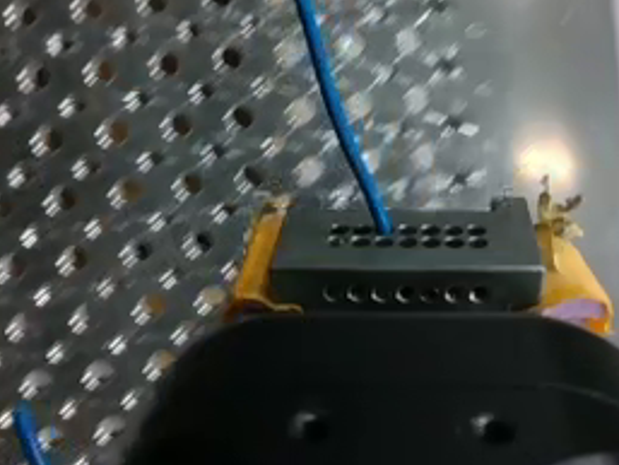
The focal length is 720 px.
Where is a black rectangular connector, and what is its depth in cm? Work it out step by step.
Position in the image: (458, 259)
Endpoints: (275, 254), (538, 254)
Size in the image = 538 − 275 = 263 px
Actual size ≈ 4.1 cm
Depth = focal length × actual size / size in the image = 720 × 4.1 / 263 = 11.2 cm
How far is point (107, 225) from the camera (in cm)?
24.0
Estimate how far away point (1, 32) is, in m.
0.229
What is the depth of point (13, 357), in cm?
24.2
